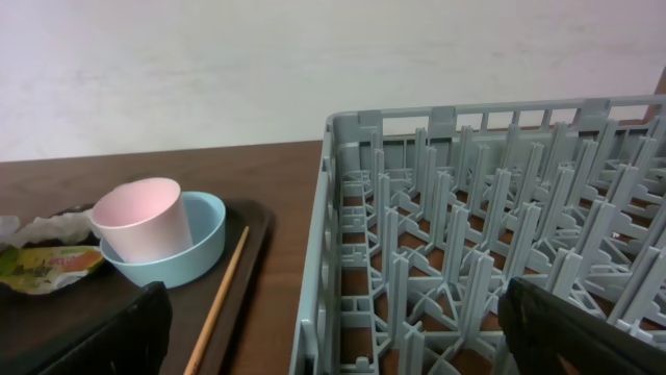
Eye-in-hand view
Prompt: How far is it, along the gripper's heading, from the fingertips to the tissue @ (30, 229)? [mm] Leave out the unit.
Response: 250

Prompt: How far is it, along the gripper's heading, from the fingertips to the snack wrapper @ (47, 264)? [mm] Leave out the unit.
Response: 205

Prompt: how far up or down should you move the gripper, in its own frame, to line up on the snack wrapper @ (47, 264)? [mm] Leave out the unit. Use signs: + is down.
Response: 144

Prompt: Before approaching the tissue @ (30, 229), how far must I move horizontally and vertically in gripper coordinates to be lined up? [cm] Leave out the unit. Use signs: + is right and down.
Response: (-34.2, 13.1)

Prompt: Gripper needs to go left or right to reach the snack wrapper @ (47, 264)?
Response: left

